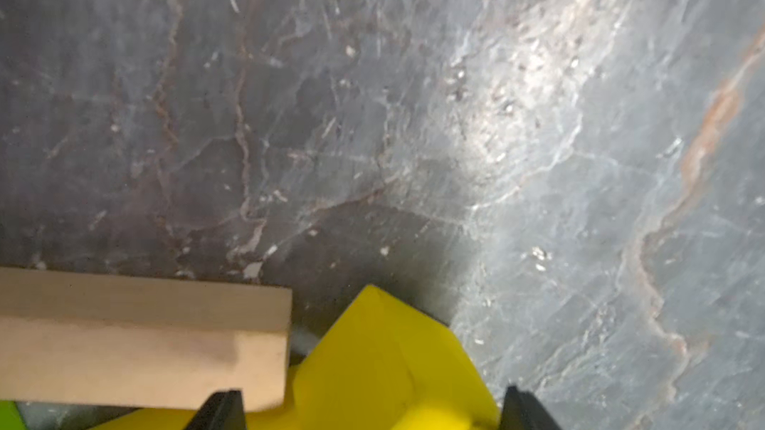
If the gripper sweeps from the far left of the camera view to the far right, does it pass the tan block at <107, 334> before or after passing its current position?
Before
If the tan block at <107, 334> were slid straight up to the top edge of the photo, would it still be in the right half?
No
